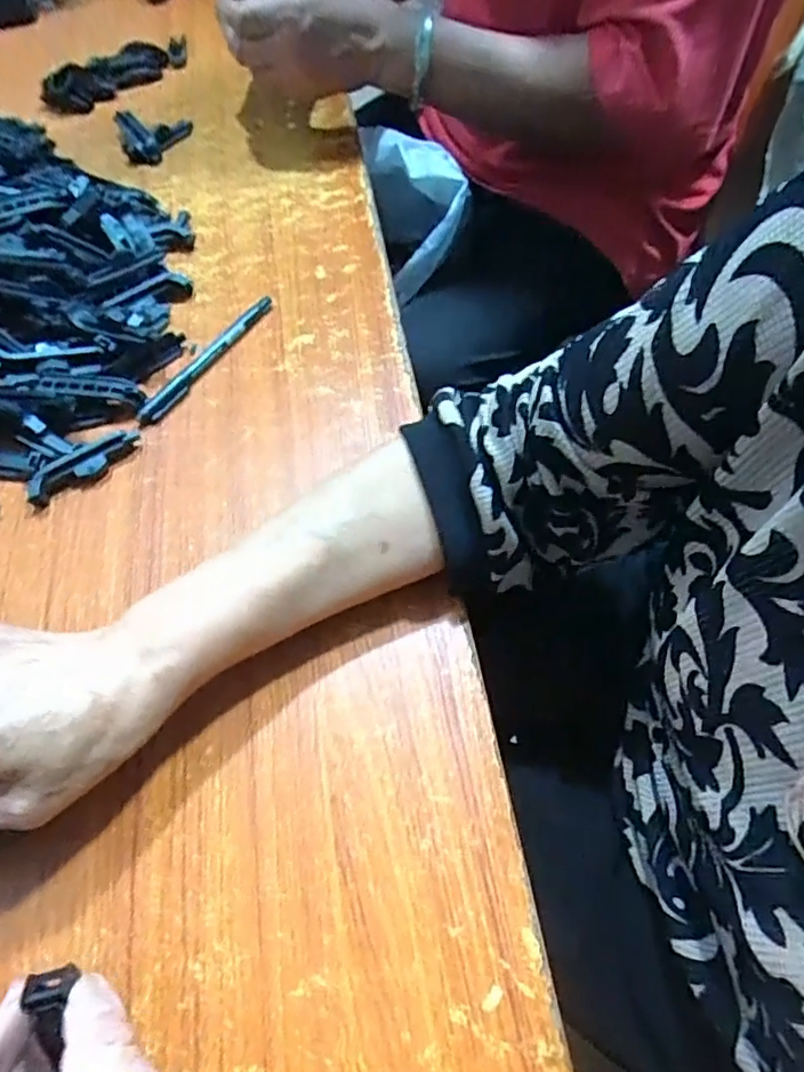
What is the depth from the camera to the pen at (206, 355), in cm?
45.7
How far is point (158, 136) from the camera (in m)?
0.587
